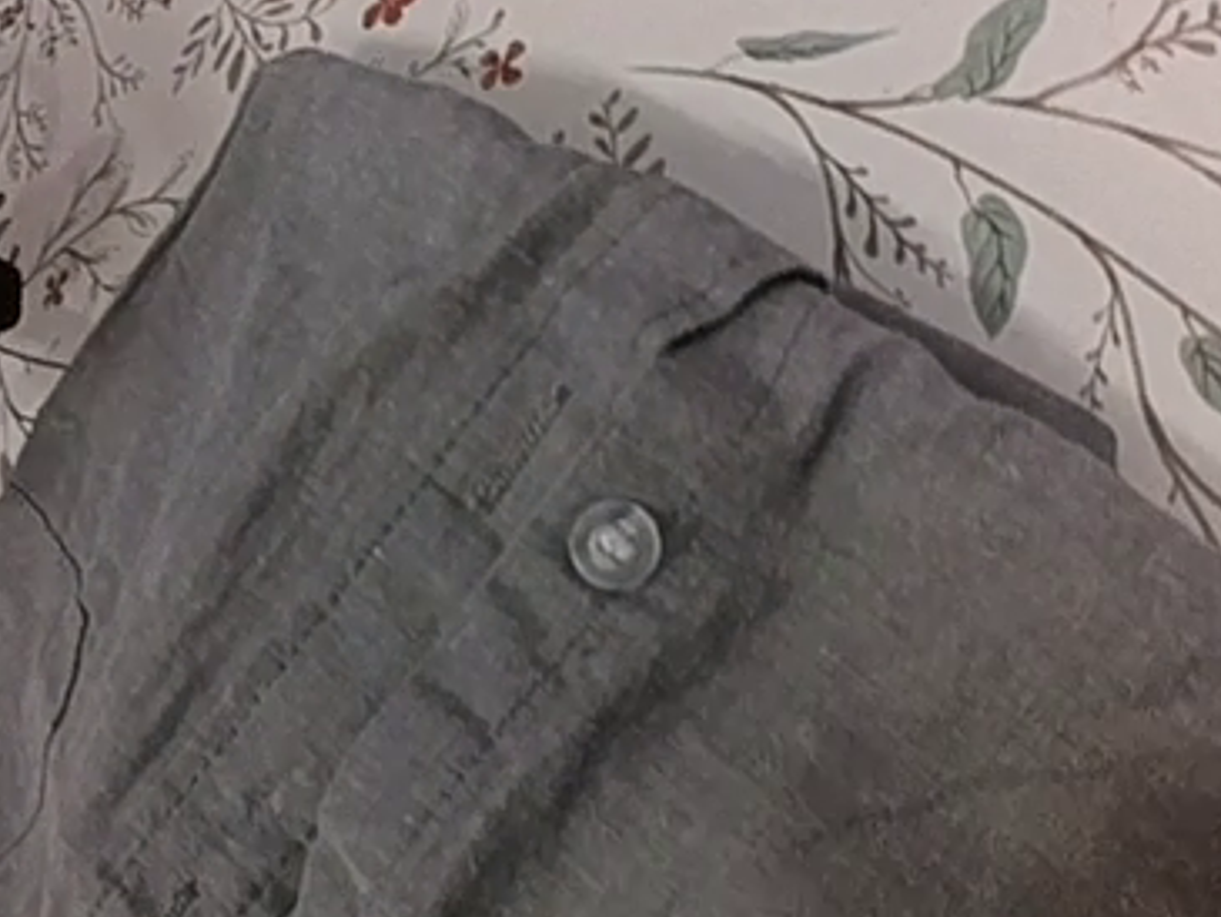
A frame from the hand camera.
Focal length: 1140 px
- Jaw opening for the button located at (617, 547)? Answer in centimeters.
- 1.2 cm
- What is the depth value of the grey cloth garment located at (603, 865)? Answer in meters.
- 0.143 m
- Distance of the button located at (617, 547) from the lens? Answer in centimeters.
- 15.0 cm
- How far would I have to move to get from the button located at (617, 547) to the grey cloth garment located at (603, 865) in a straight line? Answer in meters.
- 0.042 m
